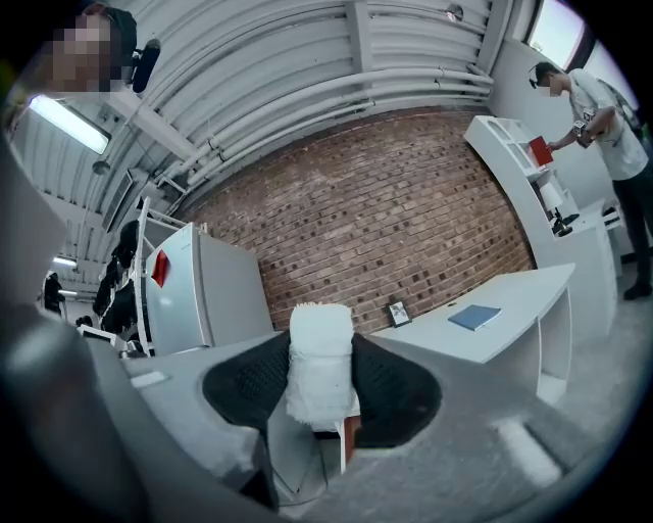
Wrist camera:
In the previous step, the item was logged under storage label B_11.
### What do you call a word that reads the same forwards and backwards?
A palindrome.

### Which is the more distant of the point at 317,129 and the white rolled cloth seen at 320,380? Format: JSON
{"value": "point at 317,129"}

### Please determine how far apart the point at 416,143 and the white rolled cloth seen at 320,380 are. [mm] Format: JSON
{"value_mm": 1655}

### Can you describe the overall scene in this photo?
This is a wide fisheye view of an indoor room with a brick wall, a pale ceiling with exposed pipes, and light-coloured furniture. A person in a cap stands by a shelf unit on the right, and another person's blurred face is at the top left. In the foreground, a dark gripper is around a white, soft-looking bundle.

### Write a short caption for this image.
A fisheye gripper view of a white bundle in a brick-walled room, with a person standing by the shelves.

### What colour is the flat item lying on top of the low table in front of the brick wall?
The flat item on the low table is blue.

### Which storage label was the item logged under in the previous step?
The item was logged under storage label B_11.

